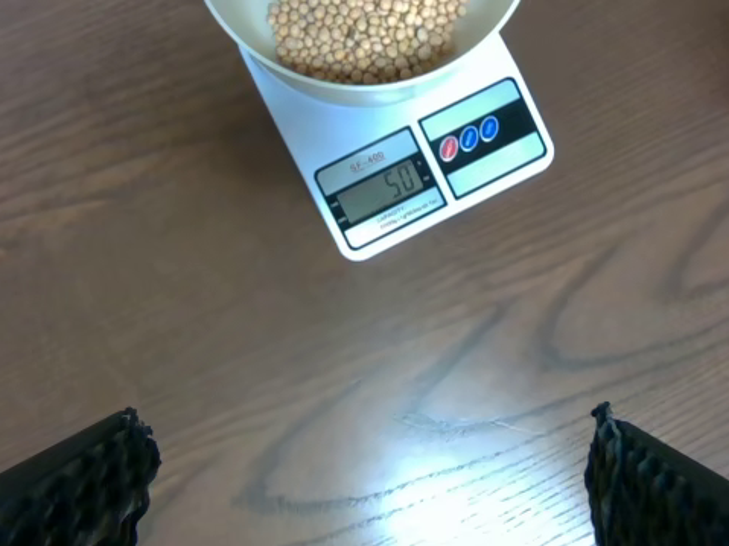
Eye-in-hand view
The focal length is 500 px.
Input: Is the scale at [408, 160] left or right of the robot hand?
Output: right
Input: What forward distance along the gripper's axis separates the fingertips from the scale?
Output: roughly 239 millimetres
